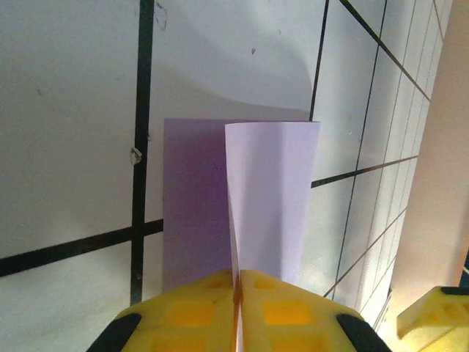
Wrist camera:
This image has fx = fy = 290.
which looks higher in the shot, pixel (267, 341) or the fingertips The fingertips.
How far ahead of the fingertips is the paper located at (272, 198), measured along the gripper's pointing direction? 1.7 inches.
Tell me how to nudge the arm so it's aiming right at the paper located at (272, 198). 0.6 inches to the right, 0.3 inches up.
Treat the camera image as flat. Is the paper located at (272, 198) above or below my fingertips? Above.
